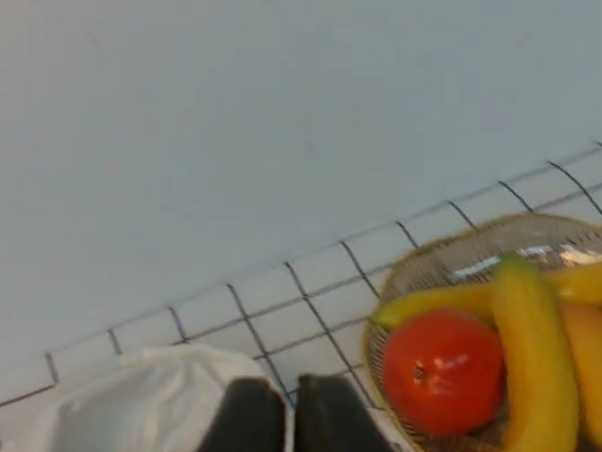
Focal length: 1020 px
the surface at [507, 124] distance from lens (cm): 80.0
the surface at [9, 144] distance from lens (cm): 62.2
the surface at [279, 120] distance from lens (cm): 69.9
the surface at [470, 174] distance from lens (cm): 81.5
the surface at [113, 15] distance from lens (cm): 59.8
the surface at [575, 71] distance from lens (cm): 79.6
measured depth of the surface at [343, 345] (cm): 72.2
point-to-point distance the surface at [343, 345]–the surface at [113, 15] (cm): 28.1
